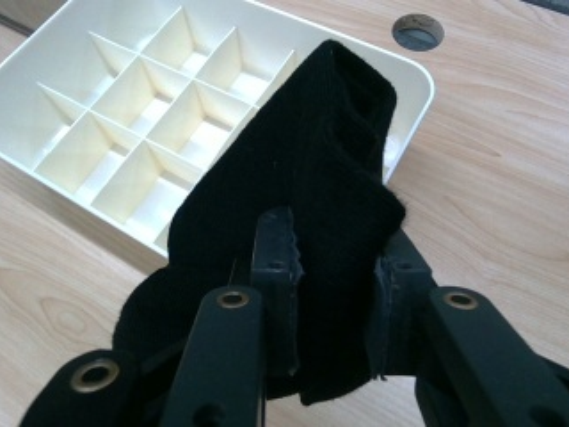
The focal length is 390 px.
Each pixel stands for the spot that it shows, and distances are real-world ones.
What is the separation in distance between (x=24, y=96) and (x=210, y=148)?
152mm

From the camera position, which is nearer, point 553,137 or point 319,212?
point 319,212

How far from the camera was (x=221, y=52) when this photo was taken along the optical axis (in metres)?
0.325

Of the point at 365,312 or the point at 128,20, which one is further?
the point at 128,20

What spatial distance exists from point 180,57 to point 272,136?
1.022ft

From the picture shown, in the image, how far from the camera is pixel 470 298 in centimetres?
6.9

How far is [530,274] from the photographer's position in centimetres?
27.8

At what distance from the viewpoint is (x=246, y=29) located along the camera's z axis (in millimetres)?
323

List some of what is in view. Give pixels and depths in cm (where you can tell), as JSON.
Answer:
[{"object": "folded black cloth", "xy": [304, 187]}, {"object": "compartment tray", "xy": [27, 134], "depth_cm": 32.5}]

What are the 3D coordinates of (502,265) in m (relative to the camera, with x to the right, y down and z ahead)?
(0.161, 0.039, 0.282)

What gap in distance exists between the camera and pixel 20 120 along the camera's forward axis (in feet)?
1.031

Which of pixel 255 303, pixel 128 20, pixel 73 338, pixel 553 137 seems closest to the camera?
pixel 255 303

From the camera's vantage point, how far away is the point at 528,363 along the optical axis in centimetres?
5.3

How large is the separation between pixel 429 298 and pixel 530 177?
29.7 cm

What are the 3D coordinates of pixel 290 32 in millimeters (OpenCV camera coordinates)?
(5, -141, 301)

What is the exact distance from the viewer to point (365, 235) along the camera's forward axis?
0.081 metres

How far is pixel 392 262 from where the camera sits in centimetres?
7.7

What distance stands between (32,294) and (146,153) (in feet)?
0.458
